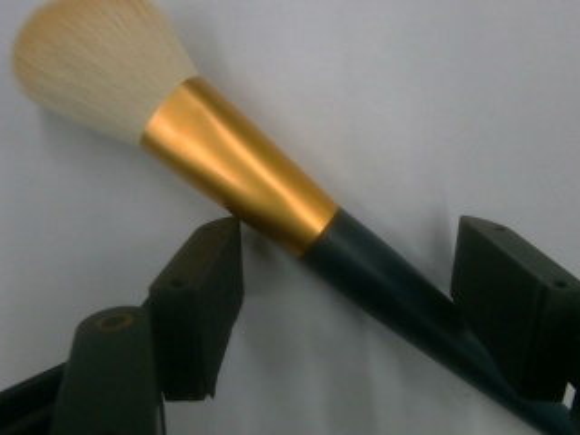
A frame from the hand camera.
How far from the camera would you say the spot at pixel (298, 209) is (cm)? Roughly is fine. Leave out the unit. 10
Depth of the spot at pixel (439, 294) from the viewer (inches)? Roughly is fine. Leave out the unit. 4
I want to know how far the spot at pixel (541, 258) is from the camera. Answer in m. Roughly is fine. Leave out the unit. 0.07
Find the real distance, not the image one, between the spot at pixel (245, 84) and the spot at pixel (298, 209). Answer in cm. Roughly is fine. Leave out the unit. 4
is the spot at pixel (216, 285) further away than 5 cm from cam yes
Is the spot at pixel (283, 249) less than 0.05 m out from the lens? no
